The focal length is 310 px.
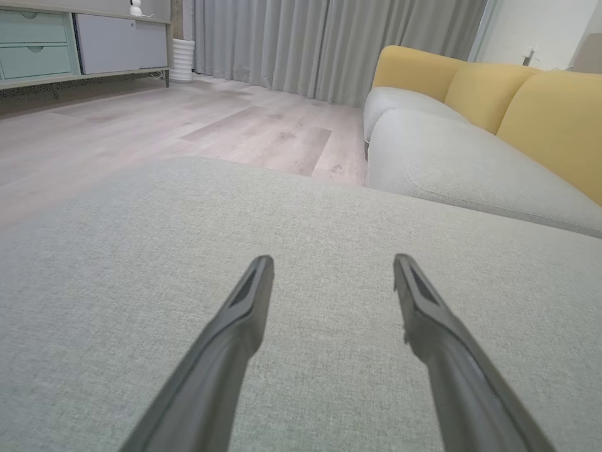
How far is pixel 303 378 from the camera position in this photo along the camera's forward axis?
7.47 inches

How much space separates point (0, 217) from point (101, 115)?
3.685ft

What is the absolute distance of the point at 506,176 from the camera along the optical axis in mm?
694

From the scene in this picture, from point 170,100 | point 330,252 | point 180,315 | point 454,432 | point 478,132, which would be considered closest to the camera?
point 454,432

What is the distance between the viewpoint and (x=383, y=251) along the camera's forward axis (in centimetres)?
30.6

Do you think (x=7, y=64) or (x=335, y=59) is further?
(x=335, y=59)

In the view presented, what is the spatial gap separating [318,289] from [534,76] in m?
1.67

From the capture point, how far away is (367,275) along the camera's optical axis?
0.27m

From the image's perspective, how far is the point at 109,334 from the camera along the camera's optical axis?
8.11 inches

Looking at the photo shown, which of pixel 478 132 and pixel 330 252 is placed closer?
pixel 330 252

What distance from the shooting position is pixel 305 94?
11.797 ft

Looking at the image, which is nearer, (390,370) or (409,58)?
(390,370)

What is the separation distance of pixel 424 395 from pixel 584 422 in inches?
4.44

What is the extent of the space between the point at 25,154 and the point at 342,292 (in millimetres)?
1528

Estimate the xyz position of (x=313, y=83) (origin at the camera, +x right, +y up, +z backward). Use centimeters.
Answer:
(14.2, 160.5, -352.3)

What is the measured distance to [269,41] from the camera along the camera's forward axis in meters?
3.42

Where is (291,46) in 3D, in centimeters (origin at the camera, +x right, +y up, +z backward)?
(-10.1, 194.6, -339.7)

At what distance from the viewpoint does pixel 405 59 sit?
2.48 m

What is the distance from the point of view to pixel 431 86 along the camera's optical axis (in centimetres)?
249.2

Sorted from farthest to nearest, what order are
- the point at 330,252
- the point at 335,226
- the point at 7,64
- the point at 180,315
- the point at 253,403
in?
the point at 7,64, the point at 335,226, the point at 330,252, the point at 180,315, the point at 253,403

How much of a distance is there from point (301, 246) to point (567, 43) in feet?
6.92

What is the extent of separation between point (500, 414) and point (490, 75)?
84.33 inches

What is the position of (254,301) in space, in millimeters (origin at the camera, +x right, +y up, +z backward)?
(-12, -20, -84)
